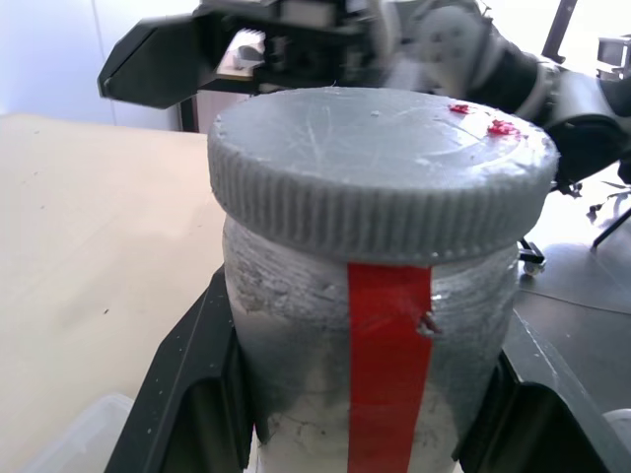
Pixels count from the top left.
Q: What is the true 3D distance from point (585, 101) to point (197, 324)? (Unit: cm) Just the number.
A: 30.2
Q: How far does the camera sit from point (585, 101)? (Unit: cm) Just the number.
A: 26.1
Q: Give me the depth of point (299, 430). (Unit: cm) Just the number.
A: 6.3
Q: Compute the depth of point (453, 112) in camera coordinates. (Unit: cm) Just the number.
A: 6.8
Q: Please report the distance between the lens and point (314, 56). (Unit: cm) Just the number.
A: 15.8
